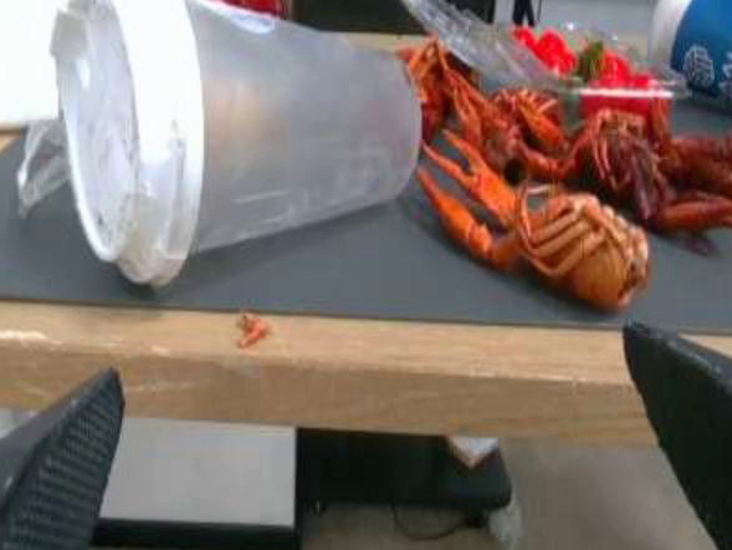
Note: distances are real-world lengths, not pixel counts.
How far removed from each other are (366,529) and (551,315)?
1.061 m

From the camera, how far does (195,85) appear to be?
199 millimetres

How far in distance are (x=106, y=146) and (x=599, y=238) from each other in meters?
0.187

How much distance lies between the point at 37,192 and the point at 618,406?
26.1 cm

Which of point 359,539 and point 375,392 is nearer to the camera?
point 375,392

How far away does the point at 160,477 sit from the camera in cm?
111.9

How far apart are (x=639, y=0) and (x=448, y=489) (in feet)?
7.947

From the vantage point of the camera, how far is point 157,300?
23.3 centimetres

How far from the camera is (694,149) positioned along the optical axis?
36.7 centimetres

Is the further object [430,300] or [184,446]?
[184,446]

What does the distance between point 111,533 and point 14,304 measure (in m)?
1.041

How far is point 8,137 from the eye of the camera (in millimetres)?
363

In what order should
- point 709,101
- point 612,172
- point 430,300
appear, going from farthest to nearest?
point 709,101
point 612,172
point 430,300

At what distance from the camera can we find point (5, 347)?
0.208 meters

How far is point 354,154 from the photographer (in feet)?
0.880

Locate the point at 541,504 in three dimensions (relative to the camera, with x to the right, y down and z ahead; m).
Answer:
(0.382, 0.379, 1.337)

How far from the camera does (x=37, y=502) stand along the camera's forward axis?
3.15 inches

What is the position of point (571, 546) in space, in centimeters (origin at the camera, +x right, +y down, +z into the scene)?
(42.1, 42.2, 125.7)

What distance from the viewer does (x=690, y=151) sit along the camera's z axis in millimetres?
370

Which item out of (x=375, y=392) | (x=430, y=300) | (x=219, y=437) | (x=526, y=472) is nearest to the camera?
(x=375, y=392)

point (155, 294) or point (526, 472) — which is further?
point (526, 472)

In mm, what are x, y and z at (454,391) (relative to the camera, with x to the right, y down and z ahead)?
(31, 32, 218)

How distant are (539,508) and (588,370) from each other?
47.01 inches
